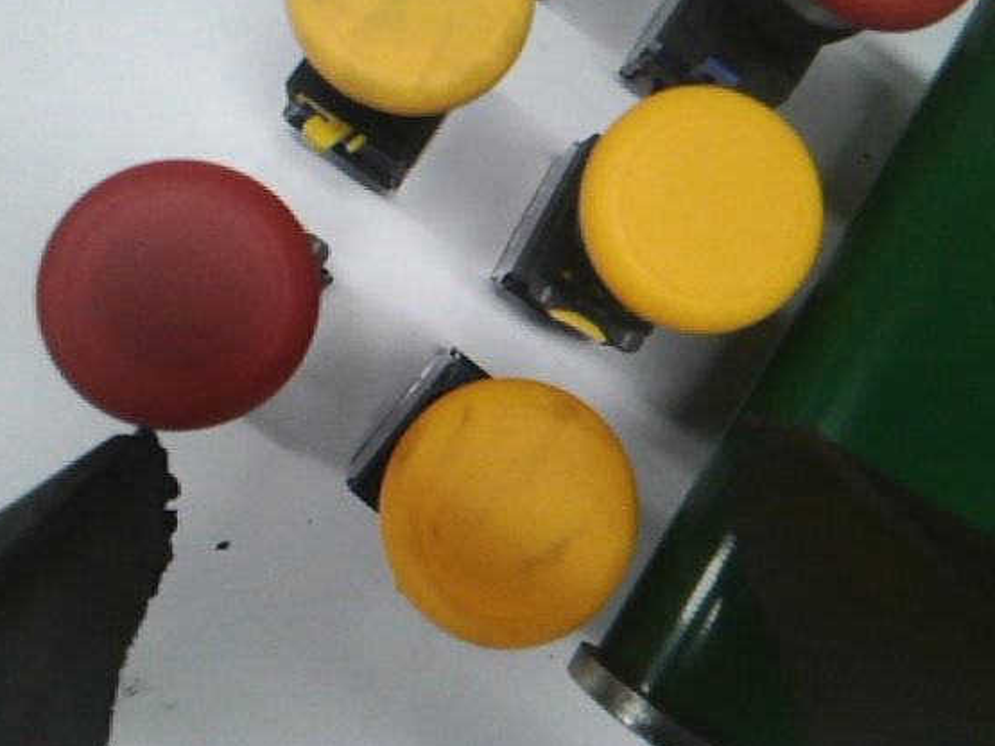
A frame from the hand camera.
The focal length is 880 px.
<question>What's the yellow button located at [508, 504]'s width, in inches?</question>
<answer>approx. 1.5 inches</answer>
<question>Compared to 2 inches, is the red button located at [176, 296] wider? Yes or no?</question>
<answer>no</answer>
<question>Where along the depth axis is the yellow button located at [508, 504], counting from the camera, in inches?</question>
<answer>approx. 5.0 inches</answer>
